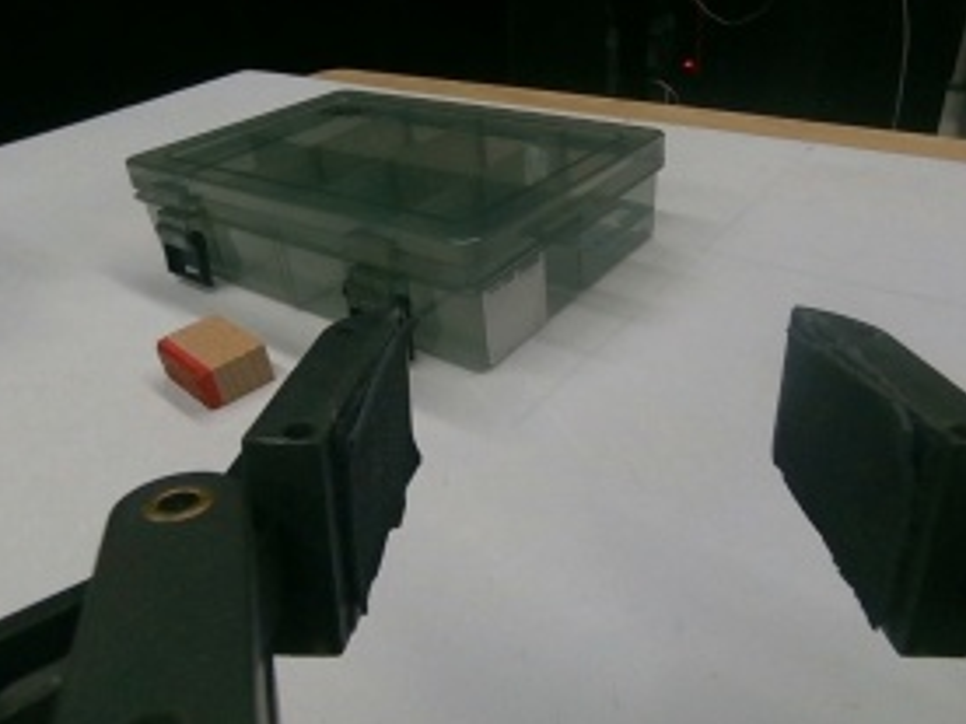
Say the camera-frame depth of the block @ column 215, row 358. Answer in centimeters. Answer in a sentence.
From the lens, the block @ column 215, row 358 is about 25.0 centimeters away.
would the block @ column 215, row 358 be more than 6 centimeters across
no
